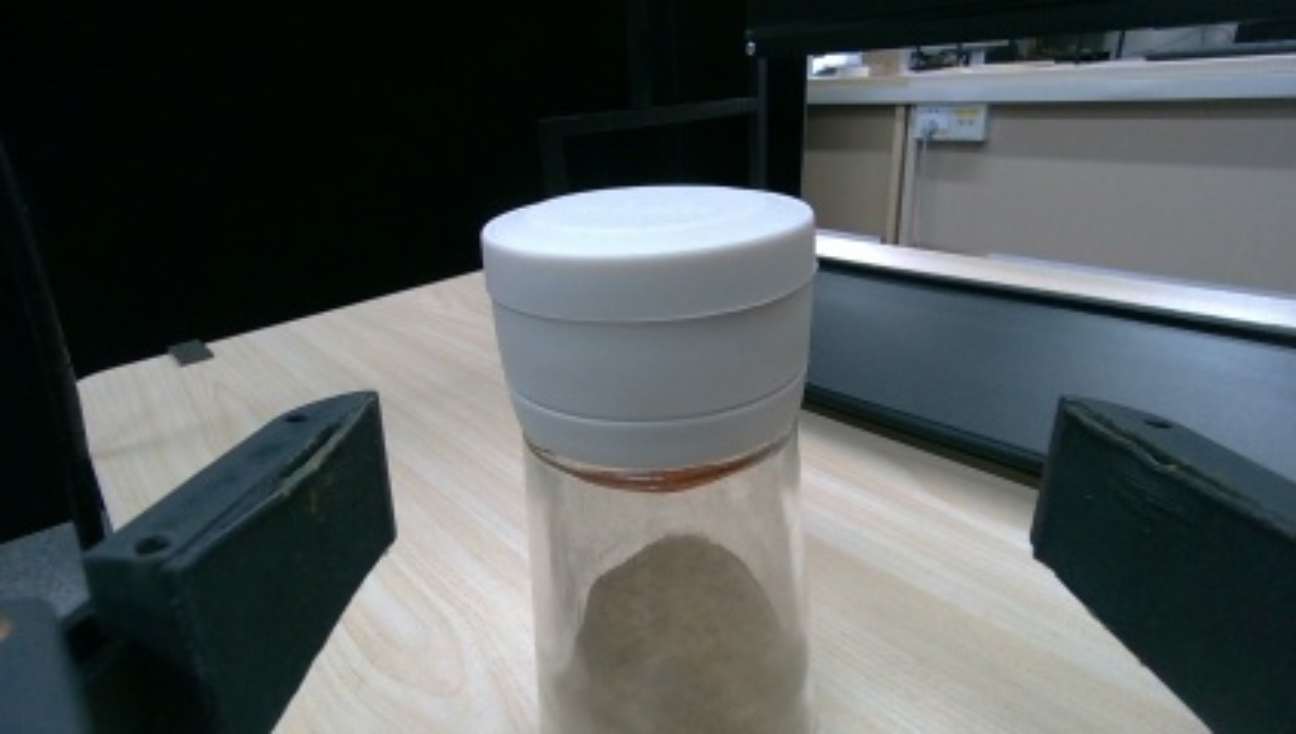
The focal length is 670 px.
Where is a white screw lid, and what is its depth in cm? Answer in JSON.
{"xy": [649, 276], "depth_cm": 8.9}
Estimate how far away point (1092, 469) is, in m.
0.081
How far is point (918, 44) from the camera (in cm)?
40.3
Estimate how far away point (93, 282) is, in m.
1.051
